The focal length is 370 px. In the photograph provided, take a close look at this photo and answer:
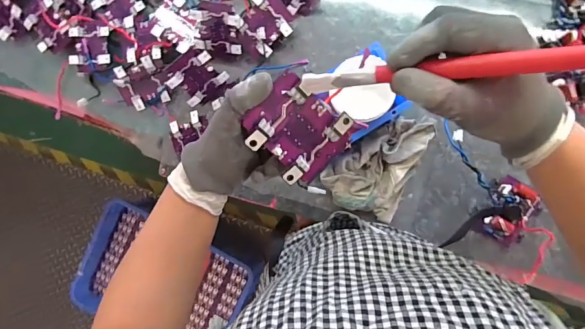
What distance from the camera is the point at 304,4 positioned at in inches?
25.56

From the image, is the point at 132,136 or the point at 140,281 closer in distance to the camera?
the point at 140,281

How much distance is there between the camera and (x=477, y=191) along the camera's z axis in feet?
2.00

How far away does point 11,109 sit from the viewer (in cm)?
156.3

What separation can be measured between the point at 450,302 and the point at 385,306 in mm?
45

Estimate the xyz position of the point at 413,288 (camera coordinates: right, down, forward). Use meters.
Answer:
(0.092, 0.094, 0.281)

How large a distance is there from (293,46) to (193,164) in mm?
395

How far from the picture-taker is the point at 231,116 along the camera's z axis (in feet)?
1.02

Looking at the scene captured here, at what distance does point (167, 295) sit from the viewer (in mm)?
375

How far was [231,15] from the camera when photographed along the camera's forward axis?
0.61 meters

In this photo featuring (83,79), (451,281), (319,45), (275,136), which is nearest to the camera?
(451,281)

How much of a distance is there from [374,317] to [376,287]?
2.8 centimetres

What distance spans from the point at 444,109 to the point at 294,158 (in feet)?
0.47

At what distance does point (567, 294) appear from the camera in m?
0.56

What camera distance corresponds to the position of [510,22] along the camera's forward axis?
0.781 ft

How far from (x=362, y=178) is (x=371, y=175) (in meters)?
0.02

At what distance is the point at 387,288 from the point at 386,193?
0.33m

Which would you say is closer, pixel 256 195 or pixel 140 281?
pixel 140 281

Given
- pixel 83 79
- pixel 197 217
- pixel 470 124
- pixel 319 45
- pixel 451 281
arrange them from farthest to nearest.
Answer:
pixel 83 79 > pixel 319 45 > pixel 197 217 > pixel 451 281 > pixel 470 124

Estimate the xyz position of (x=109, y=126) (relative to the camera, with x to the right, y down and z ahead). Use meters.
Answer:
(-0.363, -0.075, 0.734)

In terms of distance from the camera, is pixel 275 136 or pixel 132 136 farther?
pixel 132 136

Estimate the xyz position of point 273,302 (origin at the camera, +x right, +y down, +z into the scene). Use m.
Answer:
(-0.015, 0.108, 0.290)

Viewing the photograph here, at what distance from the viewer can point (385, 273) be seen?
316 millimetres
